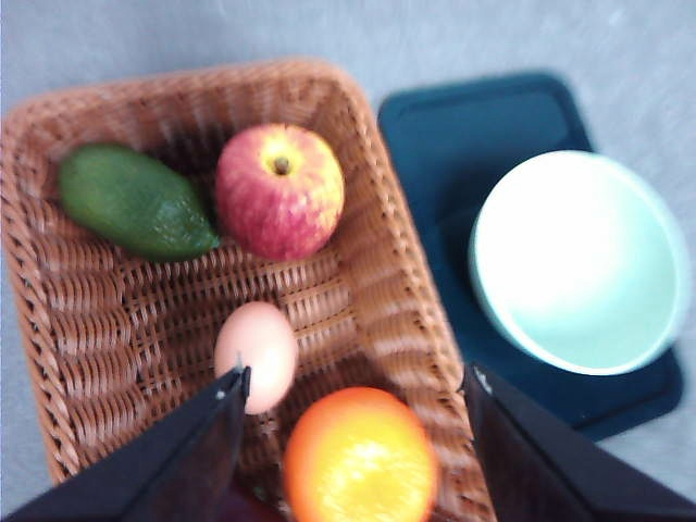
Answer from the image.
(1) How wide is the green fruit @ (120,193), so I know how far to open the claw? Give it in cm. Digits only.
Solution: 4.7
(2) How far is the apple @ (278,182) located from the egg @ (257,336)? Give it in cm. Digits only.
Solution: 8.2
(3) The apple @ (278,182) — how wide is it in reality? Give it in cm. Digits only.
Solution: 6.7
